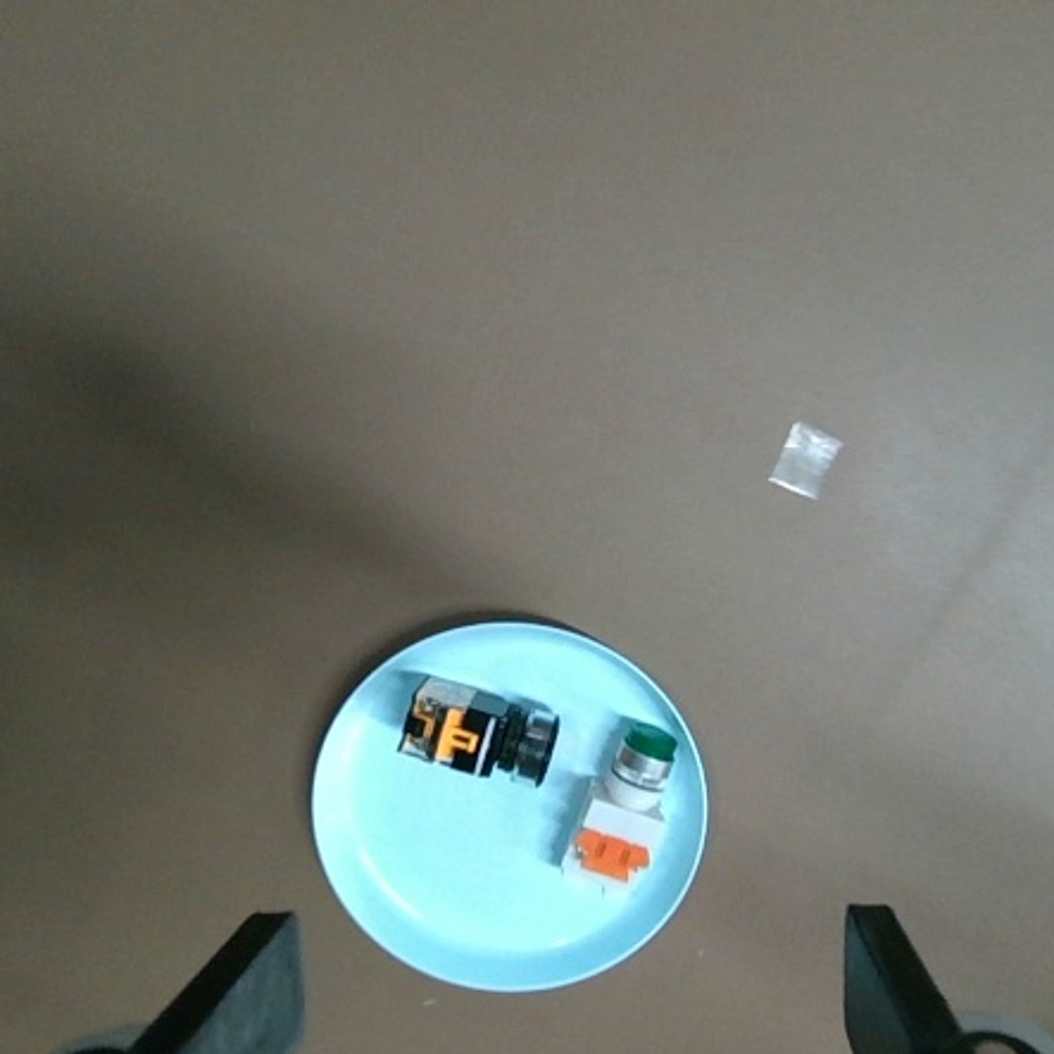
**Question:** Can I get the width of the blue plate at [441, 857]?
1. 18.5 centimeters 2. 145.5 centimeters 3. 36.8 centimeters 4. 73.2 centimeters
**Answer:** 1

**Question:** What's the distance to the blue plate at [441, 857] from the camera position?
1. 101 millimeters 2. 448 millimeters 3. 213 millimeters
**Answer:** 2

